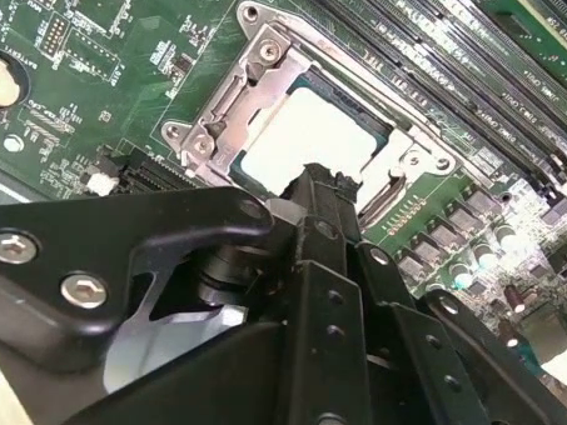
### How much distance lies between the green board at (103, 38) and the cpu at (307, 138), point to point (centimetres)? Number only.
8.4

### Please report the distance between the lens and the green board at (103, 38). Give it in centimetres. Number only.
18.5

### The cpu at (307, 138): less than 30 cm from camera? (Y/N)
Y

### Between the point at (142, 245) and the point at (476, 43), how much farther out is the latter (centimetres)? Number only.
9.0

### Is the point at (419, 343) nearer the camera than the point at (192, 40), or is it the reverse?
point at (419, 343)

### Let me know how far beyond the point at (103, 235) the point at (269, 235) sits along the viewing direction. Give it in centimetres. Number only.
3.2

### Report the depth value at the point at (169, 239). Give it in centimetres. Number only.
9.0

